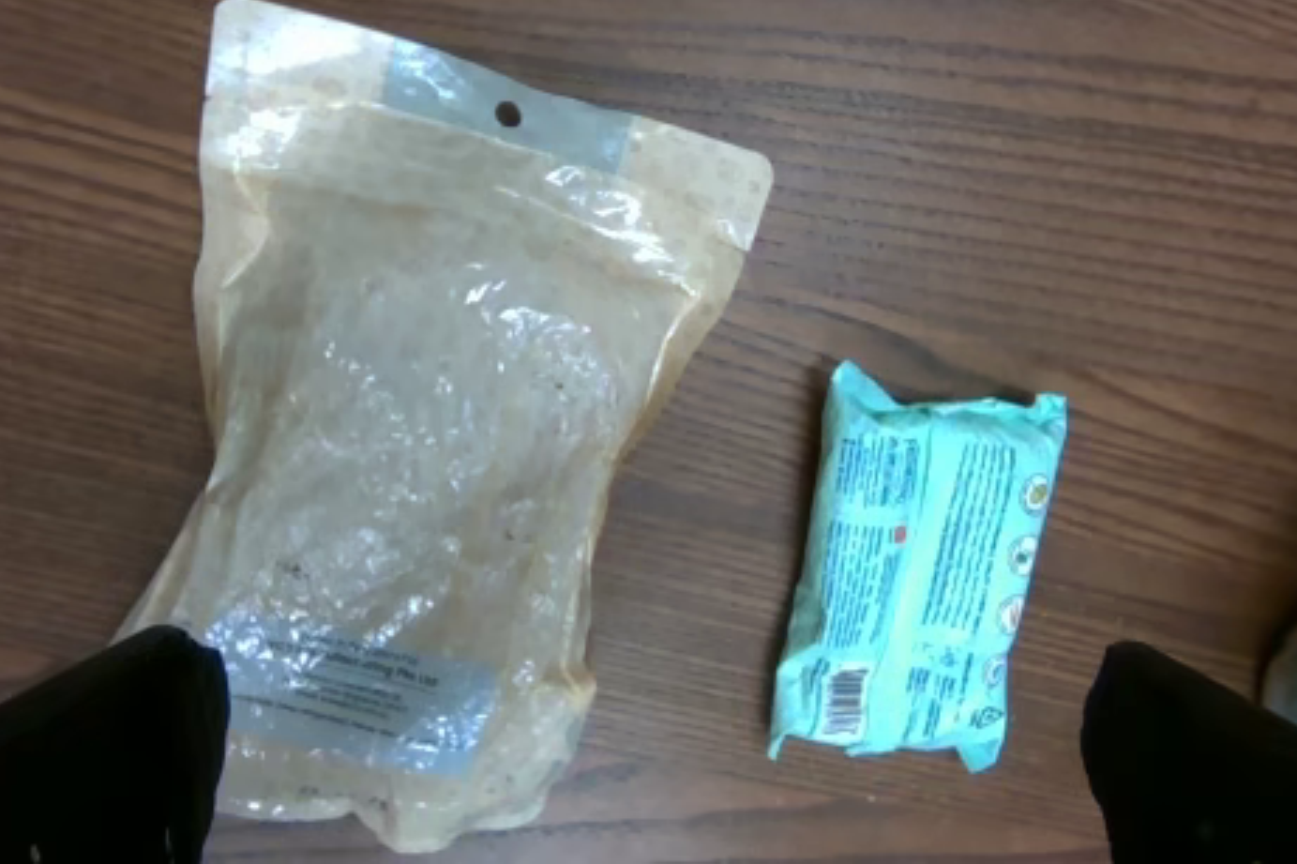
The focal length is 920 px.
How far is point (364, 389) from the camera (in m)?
0.24
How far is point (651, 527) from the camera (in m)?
0.29
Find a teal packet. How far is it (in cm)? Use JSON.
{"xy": [938, 468], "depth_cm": 27.5}
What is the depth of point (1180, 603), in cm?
32.1
